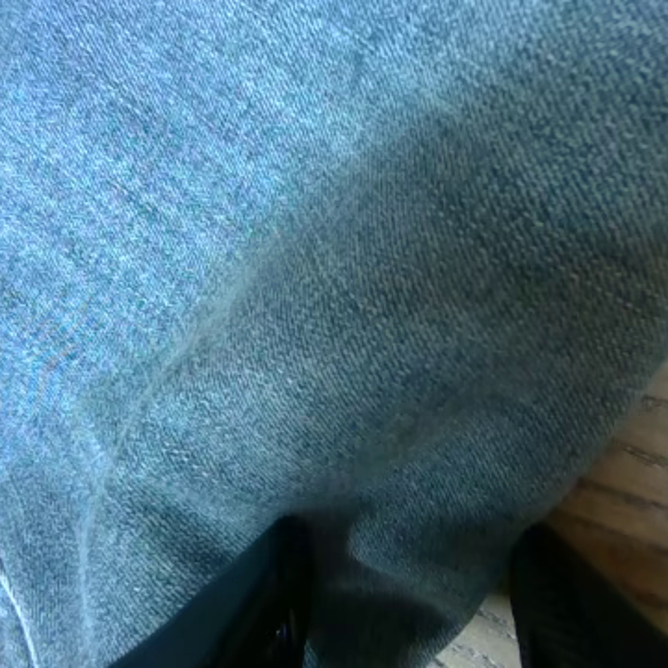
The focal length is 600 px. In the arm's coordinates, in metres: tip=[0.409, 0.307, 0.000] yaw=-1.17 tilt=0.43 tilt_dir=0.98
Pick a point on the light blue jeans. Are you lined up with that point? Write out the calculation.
Light blue jeans: pixel (279, 256)
Spot straight below the gripper: (411, 544)
Gap right in the image: about -0.024 m
Gap up in the image: about 0.047 m
Image right, in the arm's axes = (cos(yaw), sin(yaw)) = (cos(-1.17), sin(-1.17)) = (0.390, -0.921)
Image up, in the arm's axes = (-sin(yaw), cos(yaw)) = (0.921, 0.390)
Move = gap right * image right + gap up * image up = -0.024 * (0.390, -0.921) + 0.047 * (0.921, 0.390) = (0.034, 0.040) m
New position = tip + move = (0.409, 0.307) + (0.034, 0.040) = (0.443, 0.347) m
Distance to move = sqrt(0.034^2 + 0.040^2) = 0.052 m
Lined up (within 0.02 m)? 0.052 >= 0.02, so no
